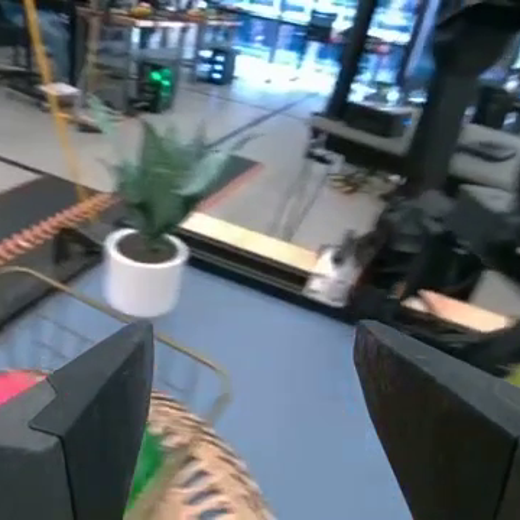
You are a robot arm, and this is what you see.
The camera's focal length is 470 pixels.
[INFO] the green plant at 169,178 range from camera: 48cm
[INFO] the green plant at 169,178 left-right relation to gripper: left
